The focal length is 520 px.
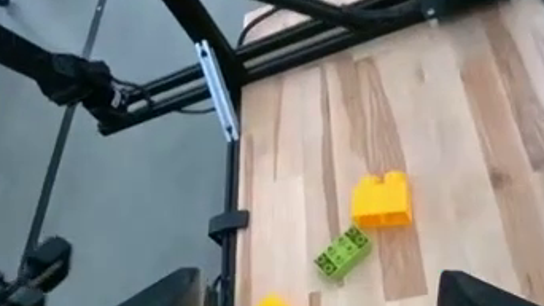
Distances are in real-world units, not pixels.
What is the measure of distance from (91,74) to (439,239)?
1.986 ft

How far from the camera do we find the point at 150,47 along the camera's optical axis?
2769mm

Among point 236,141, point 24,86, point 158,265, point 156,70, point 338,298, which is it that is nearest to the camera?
point 338,298

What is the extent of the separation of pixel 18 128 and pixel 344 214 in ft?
8.96

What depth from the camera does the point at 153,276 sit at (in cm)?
184.8

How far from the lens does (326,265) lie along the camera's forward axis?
0.58 metres

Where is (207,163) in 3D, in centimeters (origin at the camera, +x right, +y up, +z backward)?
(-25.6, -4.4, -207.3)

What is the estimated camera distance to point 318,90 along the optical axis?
774mm

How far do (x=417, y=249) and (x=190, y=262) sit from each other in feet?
4.47

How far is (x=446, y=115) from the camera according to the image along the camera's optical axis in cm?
64.8

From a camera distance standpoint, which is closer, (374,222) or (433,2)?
(374,222)

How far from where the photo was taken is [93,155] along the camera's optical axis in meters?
2.44

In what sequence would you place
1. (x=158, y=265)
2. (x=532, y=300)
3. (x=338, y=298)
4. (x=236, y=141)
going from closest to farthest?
(x=532, y=300) → (x=338, y=298) → (x=236, y=141) → (x=158, y=265)

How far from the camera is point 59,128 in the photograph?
2703mm

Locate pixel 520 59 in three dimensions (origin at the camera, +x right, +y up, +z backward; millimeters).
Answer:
(307, 114, -647)

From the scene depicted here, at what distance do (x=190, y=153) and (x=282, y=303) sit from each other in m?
1.64

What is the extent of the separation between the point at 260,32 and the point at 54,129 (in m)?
2.14

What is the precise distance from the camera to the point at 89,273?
2.00m

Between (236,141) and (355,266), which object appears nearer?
(355,266)

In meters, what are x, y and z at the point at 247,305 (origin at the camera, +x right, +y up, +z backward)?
(-0.030, -0.184, -0.613)

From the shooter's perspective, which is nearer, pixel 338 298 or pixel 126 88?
pixel 338 298

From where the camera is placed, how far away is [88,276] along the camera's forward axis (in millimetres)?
1995

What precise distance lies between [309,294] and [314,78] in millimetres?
343
